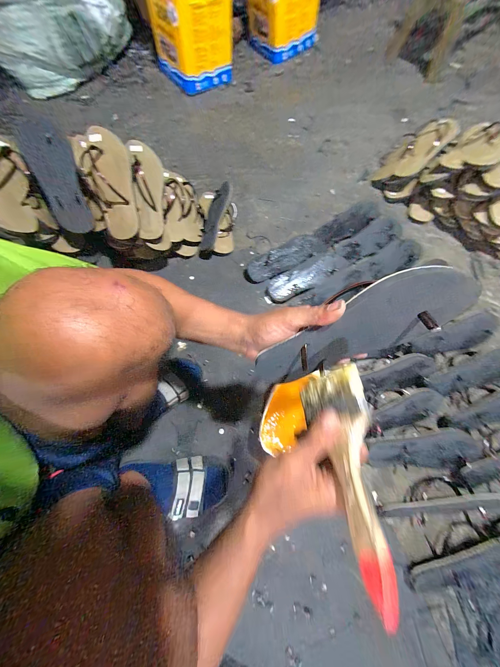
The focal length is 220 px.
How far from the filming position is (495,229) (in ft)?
2.146

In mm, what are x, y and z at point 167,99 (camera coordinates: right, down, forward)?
(-358, -1015, 971)

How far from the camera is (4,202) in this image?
463 millimetres

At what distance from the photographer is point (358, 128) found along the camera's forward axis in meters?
1.252

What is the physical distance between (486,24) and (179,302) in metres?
1.932

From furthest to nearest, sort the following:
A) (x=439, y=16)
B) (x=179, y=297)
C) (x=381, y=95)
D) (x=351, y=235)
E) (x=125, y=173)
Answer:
1. (x=381, y=95)
2. (x=439, y=16)
3. (x=351, y=235)
4. (x=125, y=173)
5. (x=179, y=297)

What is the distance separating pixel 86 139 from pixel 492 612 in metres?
1.289

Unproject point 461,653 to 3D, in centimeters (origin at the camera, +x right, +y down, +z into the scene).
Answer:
(40.1, 60.7, 42.4)

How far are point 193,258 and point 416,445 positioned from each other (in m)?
0.759

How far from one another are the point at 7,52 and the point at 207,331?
1.395m

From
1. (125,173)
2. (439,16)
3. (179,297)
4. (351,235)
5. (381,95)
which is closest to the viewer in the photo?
(179,297)

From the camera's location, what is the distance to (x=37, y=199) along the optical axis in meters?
0.505

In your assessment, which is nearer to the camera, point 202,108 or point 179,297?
point 179,297

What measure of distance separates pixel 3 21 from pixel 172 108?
53.8 cm

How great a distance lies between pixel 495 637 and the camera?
42.5cm

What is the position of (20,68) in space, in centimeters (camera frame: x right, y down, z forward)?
(-86.3, -99.8, 84.2)

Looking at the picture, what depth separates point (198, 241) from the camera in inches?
27.31

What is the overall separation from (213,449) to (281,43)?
1777 millimetres

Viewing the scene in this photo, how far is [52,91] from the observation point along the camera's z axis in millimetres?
891

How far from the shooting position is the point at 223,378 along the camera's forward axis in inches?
23.49

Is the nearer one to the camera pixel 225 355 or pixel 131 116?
pixel 225 355

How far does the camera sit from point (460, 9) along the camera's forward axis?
0.869 meters

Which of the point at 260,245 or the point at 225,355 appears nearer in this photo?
the point at 225,355
